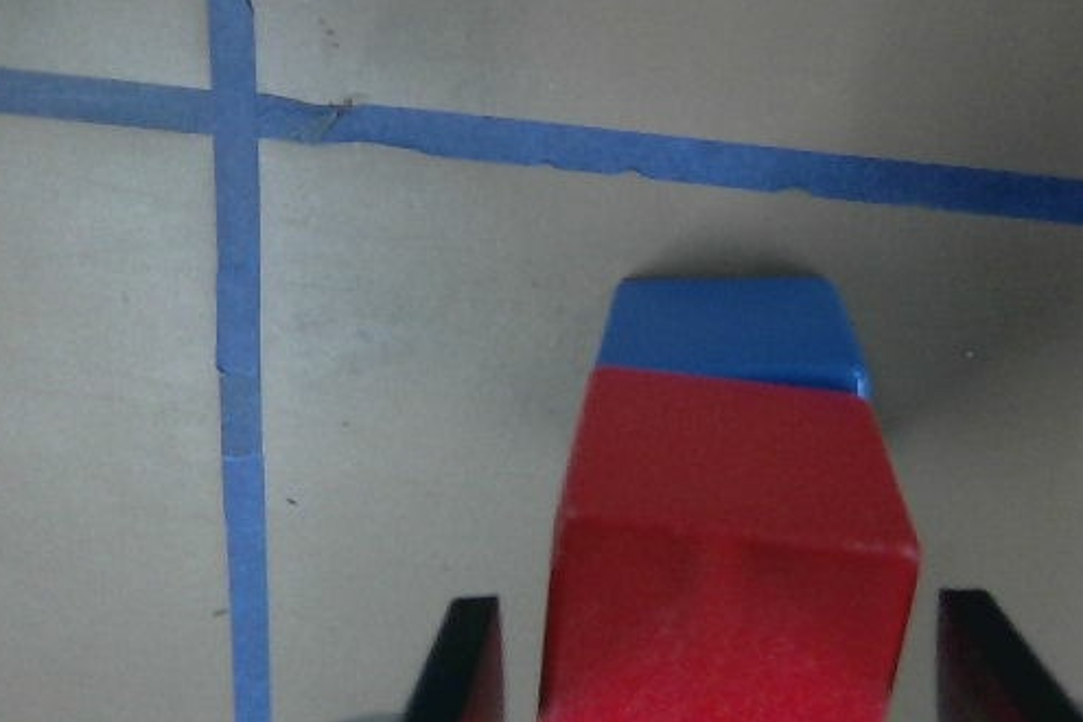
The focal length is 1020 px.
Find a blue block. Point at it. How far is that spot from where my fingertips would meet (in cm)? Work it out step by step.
Where the fingertips would meet: at (715, 639), depth ≈ 16.0 cm
Blue block: at (764, 329), depth ≈ 19.7 cm
Ahead = object depth - fingertip depth = 19.7 - 16.0 = 3.7 cm
Right of the fingertips ≈ 1.2 cm
Down from the fingertips ≈ -4.7 cm
Total distance = sqrt(ahead^2 + right^2 + down^2) = sqrt(3.7^2 + 1.2^2 + (-4.7)^2) = 6.1 cm
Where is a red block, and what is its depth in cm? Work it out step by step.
Location: (736, 548)
Edges: (553, 579), (907, 615)
Span in the image = sqrt((907 - 553)^2 + (615 - 579)^2) = 356 px
Physical span ≈ 4.8 cm
Distance = focal length * physical span / span in the image = 1020 * 4.8 / 356 = 13.8 cm
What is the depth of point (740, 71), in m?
0.21
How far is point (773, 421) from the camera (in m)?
0.16
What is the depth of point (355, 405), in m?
0.24
